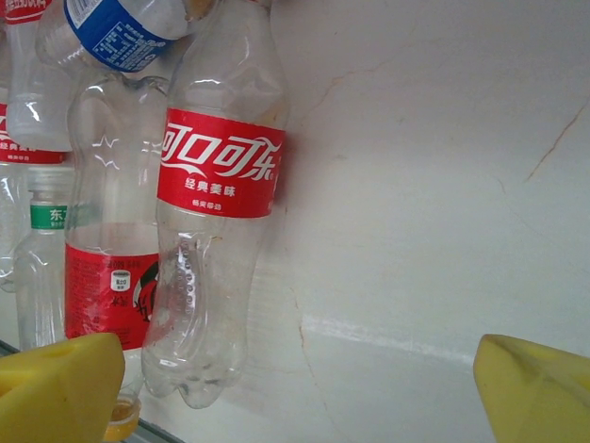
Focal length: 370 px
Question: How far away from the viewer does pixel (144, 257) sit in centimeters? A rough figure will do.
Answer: 22

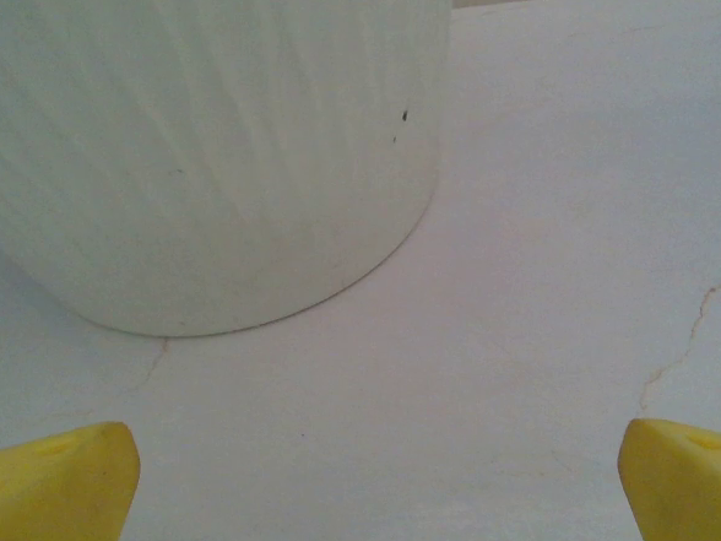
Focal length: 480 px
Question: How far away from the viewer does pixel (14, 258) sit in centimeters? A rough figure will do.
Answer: 17

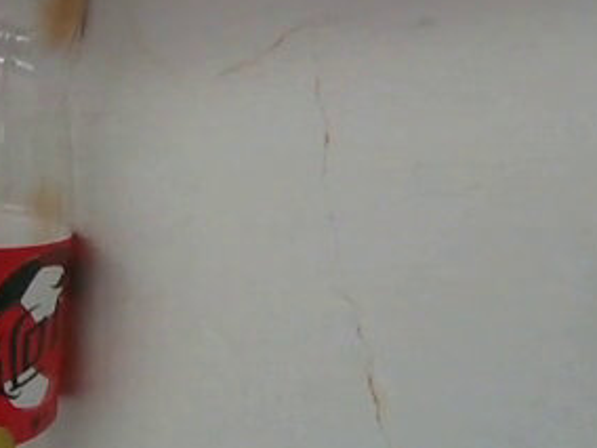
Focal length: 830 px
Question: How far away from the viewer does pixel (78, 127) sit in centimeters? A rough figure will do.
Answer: 30

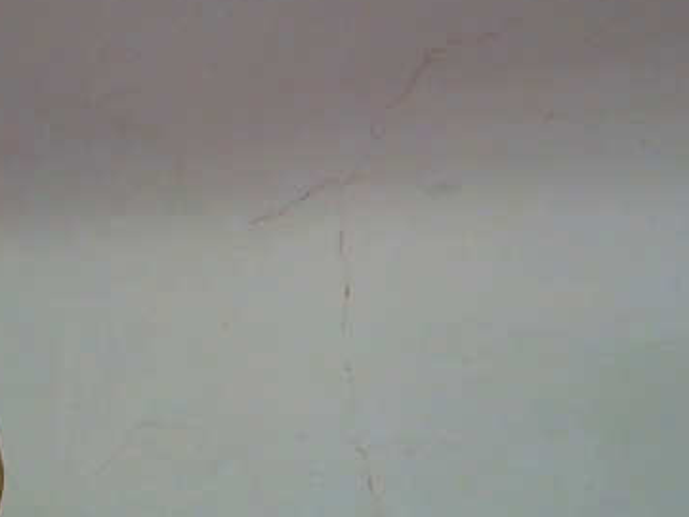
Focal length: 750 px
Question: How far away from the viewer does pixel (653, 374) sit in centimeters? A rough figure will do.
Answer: 18

